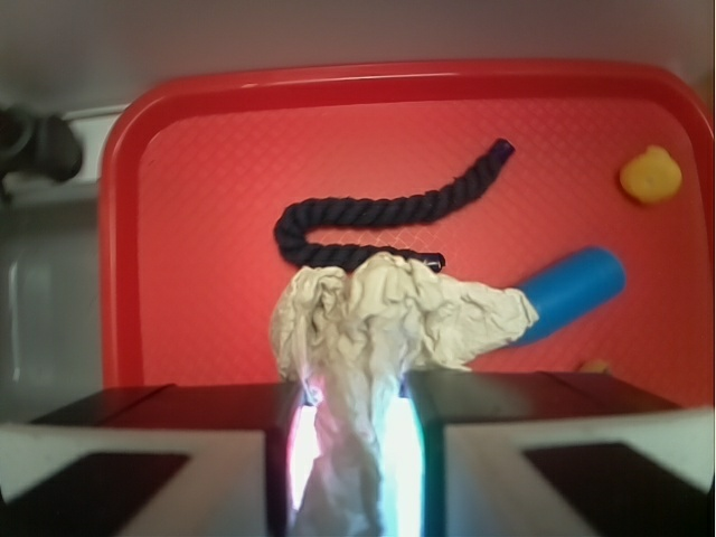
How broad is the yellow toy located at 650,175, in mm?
35
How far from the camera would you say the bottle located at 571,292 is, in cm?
20.8
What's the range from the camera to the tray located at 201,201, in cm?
24.3
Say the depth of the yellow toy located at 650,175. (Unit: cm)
22.2
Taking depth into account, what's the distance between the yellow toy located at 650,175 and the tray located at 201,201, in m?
0.294
